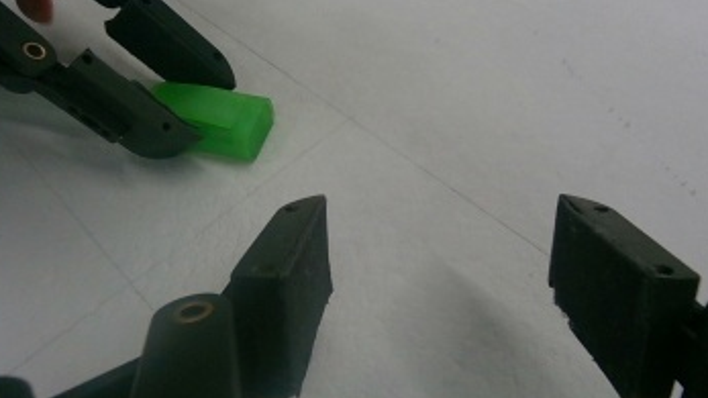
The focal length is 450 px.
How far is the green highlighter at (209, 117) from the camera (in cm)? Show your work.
Real size ≈ 2.3 cm
Edges: (203, 152), (215, 88)
Size in pixels = sqrt((215 - 203)^2 + (152 - 88)^2) = 65 px
Depth = focal length * real size / size in pixels = 450 * 2.3 / 65 = 15.9 cm
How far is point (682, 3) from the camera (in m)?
0.221
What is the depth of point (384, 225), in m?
0.146
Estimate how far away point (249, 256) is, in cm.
7.5
